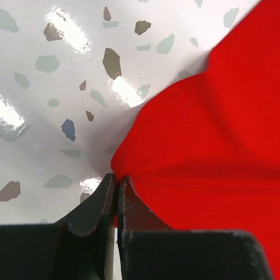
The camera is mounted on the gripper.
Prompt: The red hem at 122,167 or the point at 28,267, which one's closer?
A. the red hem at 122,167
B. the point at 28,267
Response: B

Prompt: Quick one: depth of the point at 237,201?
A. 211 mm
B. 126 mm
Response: A

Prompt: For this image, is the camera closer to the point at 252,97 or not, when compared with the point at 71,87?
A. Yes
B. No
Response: B

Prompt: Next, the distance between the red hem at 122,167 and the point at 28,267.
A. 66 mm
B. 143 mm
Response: B

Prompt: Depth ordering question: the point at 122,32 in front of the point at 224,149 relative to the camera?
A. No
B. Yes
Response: B

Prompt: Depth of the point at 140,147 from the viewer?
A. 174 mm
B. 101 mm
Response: A

